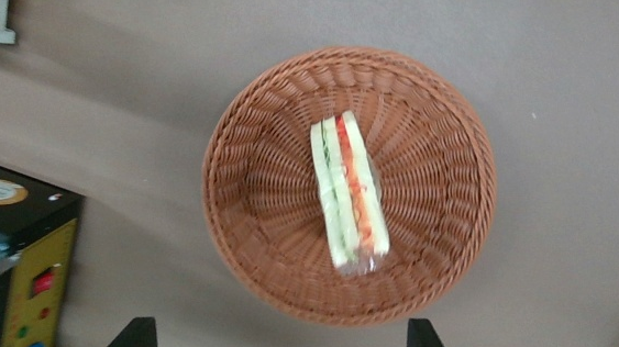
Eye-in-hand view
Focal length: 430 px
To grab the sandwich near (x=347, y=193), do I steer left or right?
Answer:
Right, no doubt.
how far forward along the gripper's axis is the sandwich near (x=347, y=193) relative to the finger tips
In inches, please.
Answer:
8.9 inches forward.
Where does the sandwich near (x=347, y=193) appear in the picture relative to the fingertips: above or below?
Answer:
The sandwich near (x=347, y=193) appears above the fingertips in the picture.
